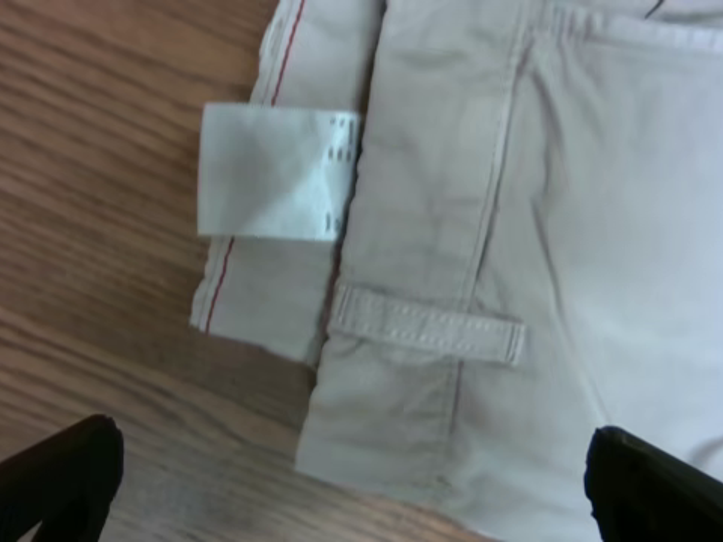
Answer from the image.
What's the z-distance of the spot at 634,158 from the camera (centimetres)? About 19.1 centimetres from the camera.
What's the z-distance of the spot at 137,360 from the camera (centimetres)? About 18.2 centimetres from the camera.
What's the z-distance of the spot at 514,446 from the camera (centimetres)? About 18.9 centimetres from the camera.
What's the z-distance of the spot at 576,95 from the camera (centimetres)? About 18.9 centimetres from the camera.
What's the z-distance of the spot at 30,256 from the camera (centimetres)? About 17.7 centimetres from the camera.
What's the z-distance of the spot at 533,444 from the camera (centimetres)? About 18.9 centimetres from the camera.
